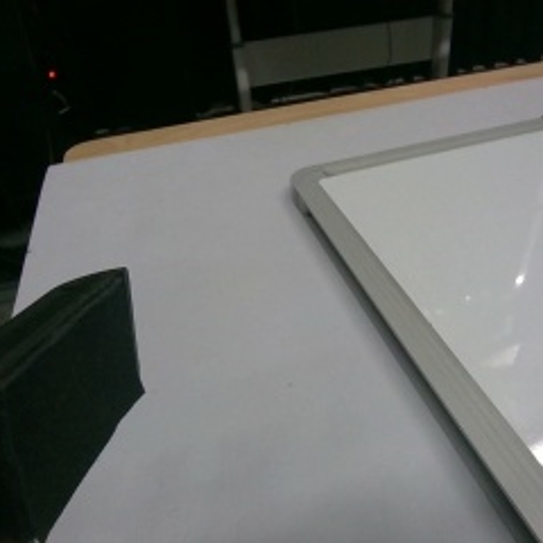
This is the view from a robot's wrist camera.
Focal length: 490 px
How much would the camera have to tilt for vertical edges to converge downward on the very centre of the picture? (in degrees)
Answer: 53°
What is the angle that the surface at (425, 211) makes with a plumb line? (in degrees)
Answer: 89°
